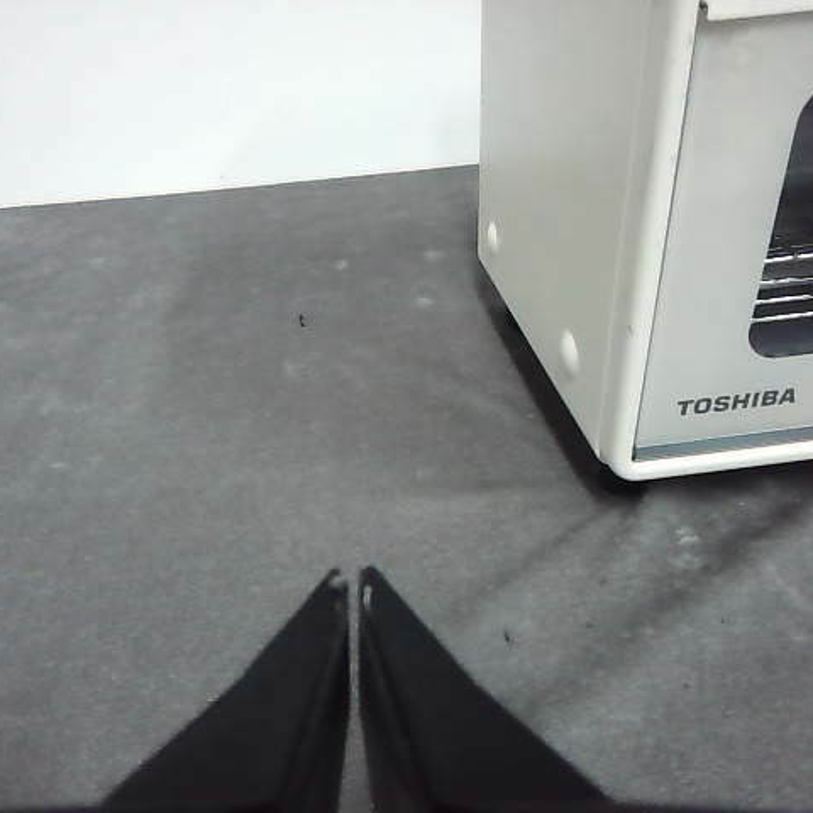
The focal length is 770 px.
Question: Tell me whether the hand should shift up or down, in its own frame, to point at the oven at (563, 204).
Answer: Up.

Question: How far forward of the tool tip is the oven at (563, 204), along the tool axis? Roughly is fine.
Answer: 18 centimeters.

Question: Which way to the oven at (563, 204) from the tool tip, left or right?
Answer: Right.

